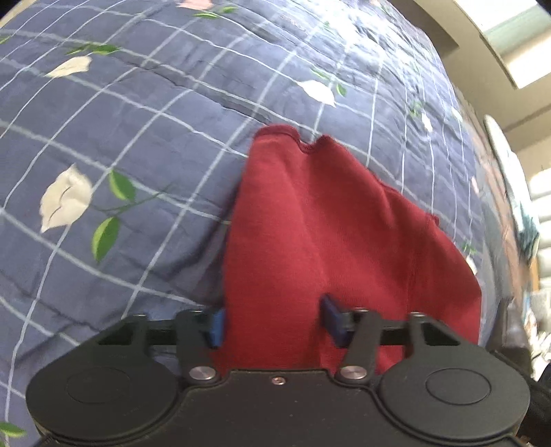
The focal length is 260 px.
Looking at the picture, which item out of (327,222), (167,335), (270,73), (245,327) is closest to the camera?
(167,335)

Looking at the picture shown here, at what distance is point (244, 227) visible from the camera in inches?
6.08

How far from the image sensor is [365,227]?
0.19 m

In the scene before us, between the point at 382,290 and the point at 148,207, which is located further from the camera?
the point at 382,290

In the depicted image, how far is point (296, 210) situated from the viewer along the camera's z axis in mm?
170

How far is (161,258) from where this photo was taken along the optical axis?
162mm

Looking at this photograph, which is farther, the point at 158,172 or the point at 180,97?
the point at 180,97

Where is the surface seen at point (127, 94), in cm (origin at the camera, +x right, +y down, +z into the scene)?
(-13.6, -12.7, 17.5)

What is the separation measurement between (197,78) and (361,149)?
19.4 cm

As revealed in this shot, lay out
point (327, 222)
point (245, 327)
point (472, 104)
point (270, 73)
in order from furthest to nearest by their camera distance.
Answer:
point (472, 104) → point (270, 73) → point (327, 222) → point (245, 327)

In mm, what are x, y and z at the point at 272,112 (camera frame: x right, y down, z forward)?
(-7, -125, 243)

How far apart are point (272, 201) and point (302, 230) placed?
0.03 metres

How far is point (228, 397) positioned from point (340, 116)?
0.996ft

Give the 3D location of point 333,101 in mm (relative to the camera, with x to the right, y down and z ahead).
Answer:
(67, -168, 285)

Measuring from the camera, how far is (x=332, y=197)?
19.3 centimetres

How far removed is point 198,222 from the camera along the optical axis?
180 millimetres

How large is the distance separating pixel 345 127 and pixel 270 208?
0.18 meters

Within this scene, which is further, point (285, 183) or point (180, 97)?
point (180, 97)

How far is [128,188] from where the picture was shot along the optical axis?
0.16 metres

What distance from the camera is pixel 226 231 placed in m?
0.19

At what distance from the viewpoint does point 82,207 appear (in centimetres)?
14.1

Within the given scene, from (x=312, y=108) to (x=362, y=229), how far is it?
6.31 inches

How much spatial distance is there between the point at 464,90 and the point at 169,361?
1.90m
